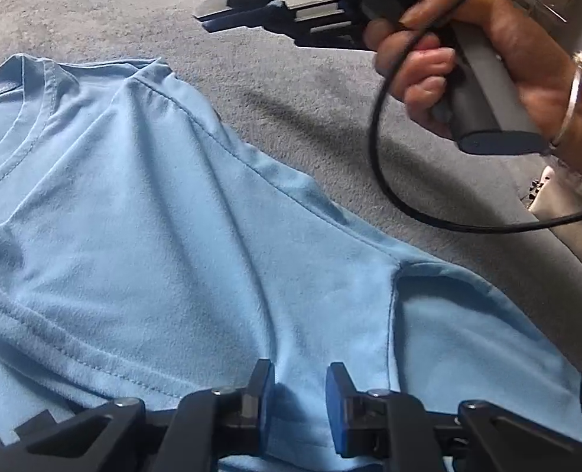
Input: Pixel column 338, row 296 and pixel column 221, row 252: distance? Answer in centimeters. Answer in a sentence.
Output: The Euclidean distance from pixel column 338, row 296 to pixel column 221, row 252 measures 5.2 cm.
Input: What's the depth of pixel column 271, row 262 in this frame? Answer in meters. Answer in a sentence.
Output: The depth of pixel column 271, row 262 is 0.184 m.
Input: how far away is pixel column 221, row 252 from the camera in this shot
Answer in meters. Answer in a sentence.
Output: The distance between the lens and pixel column 221, row 252 is 0.179 m.
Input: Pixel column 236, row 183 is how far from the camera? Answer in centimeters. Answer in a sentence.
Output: Pixel column 236, row 183 is at a depth of 20.8 cm.
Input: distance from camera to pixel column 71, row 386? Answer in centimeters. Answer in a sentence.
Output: The distance from the camera to pixel column 71, row 386 is 12.2 cm.
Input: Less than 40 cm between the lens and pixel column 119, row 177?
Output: yep
